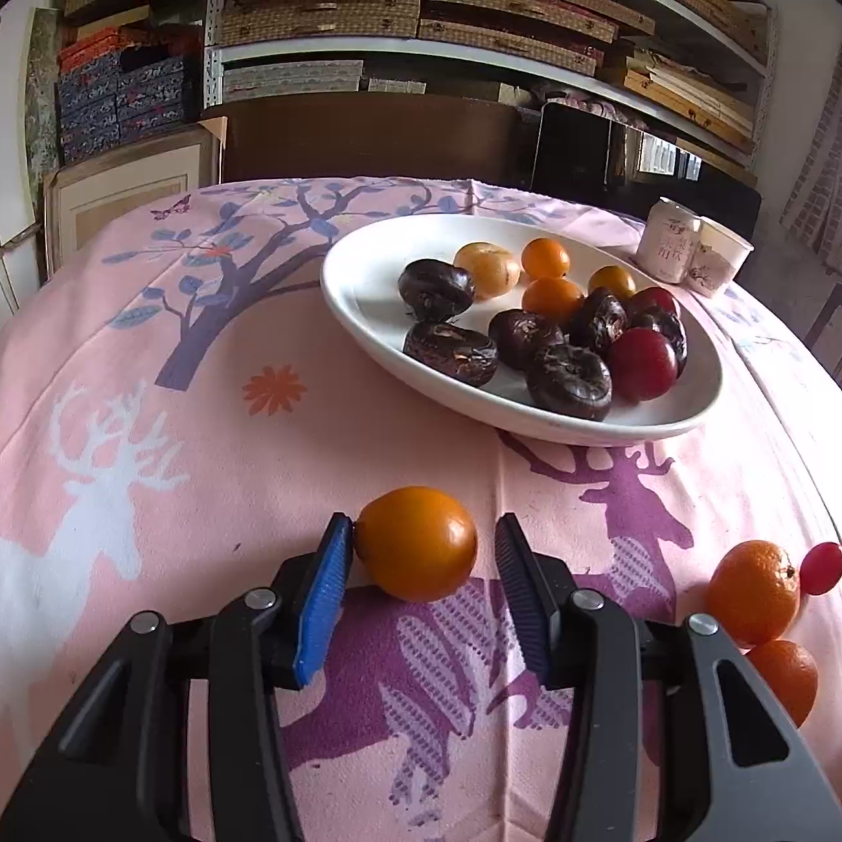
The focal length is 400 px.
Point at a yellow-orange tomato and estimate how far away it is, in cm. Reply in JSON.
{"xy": [415, 539], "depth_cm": 10.8}
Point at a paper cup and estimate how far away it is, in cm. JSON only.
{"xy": [721, 252], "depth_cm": 32.0}
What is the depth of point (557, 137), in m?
0.833
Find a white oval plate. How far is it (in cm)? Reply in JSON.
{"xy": [364, 264], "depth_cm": 24.3}
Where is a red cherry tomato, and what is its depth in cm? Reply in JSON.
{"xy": [642, 361], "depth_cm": 17.8}
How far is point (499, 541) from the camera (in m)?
0.117
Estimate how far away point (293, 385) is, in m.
0.189
